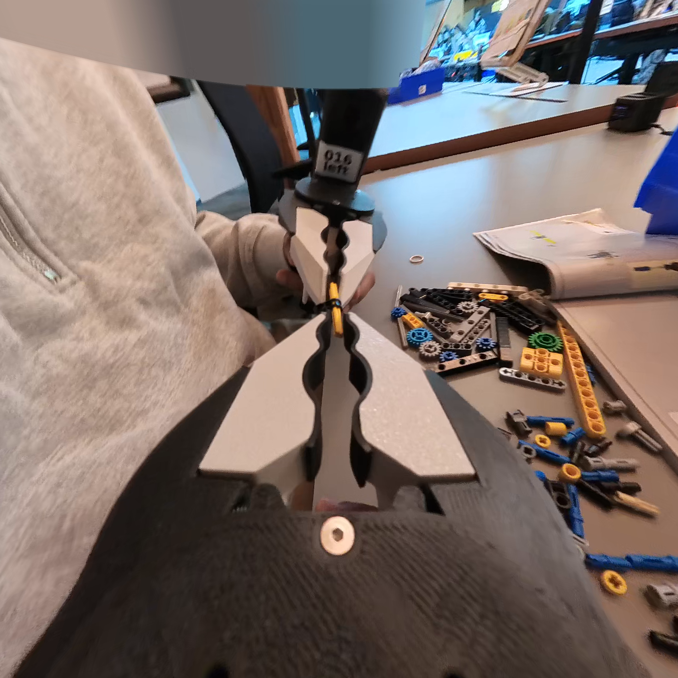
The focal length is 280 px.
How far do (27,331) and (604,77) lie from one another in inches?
192.19

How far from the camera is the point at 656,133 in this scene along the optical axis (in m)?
0.515

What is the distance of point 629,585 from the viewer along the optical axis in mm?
120

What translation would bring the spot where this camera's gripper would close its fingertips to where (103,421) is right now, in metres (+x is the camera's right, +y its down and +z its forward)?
(-0.130, 0.060, 0.004)

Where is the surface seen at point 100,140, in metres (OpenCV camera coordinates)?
(-0.164, -0.137, 0.196)

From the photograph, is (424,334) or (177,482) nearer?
(177,482)

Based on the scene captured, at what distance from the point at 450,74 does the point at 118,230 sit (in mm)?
6532

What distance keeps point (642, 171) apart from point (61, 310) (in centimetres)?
68.6

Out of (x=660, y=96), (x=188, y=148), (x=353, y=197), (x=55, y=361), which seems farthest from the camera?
(x=188, y=148)

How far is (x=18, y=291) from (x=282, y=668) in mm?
193

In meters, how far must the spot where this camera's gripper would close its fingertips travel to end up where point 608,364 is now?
0.184

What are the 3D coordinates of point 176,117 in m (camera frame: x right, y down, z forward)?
(-1.947, -2.655, 3.414)

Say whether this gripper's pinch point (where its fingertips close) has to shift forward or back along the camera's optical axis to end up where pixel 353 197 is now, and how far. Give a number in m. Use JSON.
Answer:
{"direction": "forward", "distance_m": 0.100}

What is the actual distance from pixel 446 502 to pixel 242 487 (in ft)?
0.142

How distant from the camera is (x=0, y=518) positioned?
0.389ft

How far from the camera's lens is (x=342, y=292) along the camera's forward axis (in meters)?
0.178

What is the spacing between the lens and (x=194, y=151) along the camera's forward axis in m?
3.647

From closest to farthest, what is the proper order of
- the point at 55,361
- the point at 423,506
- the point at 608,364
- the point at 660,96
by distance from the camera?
the point at 423,506, the point at 55,361, the point at 608,364, the point at 660,96

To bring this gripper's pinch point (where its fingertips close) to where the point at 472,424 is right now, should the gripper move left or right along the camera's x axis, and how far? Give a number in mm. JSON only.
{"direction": "right", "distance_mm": 35}

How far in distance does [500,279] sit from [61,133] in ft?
1.191

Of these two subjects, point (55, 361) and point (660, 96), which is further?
point (660, 96)

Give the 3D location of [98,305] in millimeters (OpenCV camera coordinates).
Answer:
(-146, -21, 173)

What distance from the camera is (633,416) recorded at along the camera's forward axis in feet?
0.551

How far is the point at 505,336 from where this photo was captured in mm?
224

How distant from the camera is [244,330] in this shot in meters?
0.264

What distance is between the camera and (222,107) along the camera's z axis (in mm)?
913

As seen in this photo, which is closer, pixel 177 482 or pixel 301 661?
pixel 301 661
